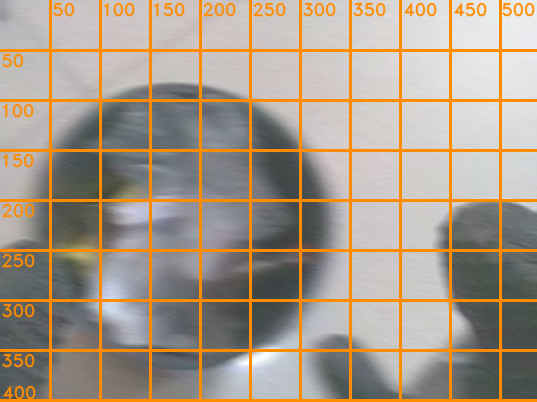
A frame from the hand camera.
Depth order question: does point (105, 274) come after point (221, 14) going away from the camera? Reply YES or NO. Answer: NO
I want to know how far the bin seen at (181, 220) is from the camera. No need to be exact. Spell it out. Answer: fifty-five centimetres
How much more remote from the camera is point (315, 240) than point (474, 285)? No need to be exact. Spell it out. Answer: forty-two centimetres
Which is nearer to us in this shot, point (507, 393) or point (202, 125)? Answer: point (507, 393)
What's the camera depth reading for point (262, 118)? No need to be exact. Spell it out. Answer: fifty-four centimetres
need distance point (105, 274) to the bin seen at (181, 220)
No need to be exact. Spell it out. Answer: eight centimetres
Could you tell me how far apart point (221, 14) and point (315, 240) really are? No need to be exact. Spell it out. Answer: forty-four centimetres
